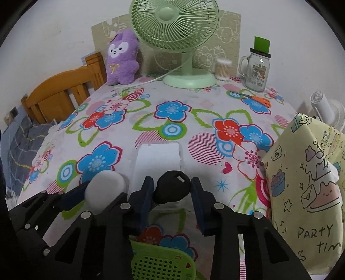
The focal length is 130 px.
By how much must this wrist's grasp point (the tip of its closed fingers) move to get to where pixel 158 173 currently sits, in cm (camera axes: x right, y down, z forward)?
(-1.5, -1.0, 0.8)

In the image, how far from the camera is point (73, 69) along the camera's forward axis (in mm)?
443

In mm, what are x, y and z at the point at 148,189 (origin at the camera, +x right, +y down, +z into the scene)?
(-18, 33, 101)

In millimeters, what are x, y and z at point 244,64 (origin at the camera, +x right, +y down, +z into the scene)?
(279, -321, 378)

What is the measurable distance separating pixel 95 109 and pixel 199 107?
0.888 ft

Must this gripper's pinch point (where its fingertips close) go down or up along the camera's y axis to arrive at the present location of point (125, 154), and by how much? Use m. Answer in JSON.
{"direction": "up", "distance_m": 0.025}

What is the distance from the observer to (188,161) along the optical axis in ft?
0.591

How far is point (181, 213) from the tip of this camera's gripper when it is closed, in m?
0.037

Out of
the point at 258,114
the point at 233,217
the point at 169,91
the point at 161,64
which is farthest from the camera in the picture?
the point at 161,64

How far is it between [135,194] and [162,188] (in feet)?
0.094

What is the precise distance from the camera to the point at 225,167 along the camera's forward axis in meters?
0.169

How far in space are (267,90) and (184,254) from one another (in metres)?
0.539

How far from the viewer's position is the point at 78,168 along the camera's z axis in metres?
0.181

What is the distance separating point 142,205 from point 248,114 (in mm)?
276

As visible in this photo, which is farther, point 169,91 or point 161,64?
point 161,64

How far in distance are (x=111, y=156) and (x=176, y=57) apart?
44.7 centimetres

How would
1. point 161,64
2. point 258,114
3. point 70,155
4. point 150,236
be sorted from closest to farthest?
point 150,236, point 70,155, point 258,114, point 161,64

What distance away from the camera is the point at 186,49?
0.258 m

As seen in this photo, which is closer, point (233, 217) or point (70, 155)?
point (233, 217)

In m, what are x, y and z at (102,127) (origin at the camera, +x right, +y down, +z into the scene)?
(-0.143, -0.042, 0.249)

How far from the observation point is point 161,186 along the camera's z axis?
4.59 inches

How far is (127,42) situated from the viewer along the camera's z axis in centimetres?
33.2

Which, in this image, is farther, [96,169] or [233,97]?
[233,97]

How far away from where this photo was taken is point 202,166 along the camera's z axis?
0.567ft

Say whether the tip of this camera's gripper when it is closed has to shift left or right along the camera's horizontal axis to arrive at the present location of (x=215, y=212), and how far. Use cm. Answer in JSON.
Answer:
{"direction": "right", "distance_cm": 2.6}

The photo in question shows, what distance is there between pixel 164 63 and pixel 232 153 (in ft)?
1.474

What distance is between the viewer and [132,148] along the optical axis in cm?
20.3
